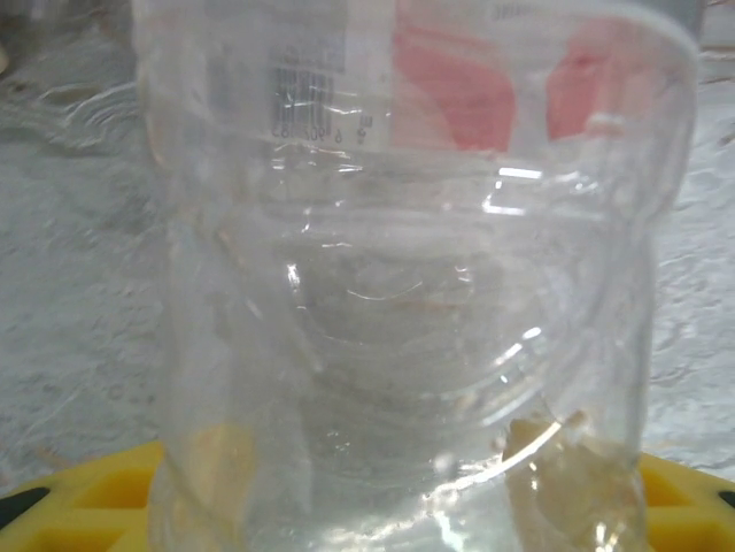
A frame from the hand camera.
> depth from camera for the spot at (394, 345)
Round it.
Roughly 13 cm.
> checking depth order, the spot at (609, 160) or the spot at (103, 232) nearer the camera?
The spot at (103, 232).
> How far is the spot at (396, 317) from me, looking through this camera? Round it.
Roughly 13 cm.
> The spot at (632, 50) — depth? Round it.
Roughly 16 cm.
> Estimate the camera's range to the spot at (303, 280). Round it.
Roughly 13 cm.
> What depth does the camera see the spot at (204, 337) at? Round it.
Roughly 12 cm.
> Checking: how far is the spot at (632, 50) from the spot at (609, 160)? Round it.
Roughly 4 cm.
